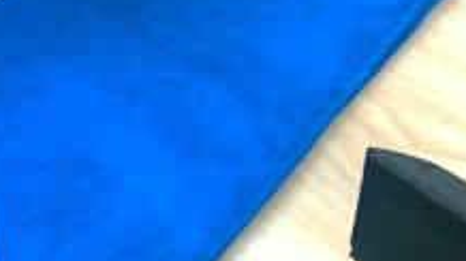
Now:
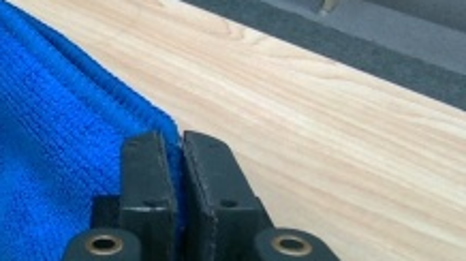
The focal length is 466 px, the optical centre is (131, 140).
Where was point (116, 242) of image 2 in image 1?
on the gripper
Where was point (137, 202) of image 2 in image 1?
on the gripper
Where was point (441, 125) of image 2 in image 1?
out of view
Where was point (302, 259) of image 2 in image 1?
on the gripper
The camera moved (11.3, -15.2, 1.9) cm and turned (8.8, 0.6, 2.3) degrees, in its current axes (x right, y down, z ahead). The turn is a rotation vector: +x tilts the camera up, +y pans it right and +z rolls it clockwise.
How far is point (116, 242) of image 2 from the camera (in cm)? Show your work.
In image 1: it moves with the camera, so can't triangulate
Depth by eye ≈ 6.8 cm
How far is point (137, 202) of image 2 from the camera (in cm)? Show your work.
In image 1: it moves with the camera, so can't triangulate
Depth by eye ≈ 7.5 cm
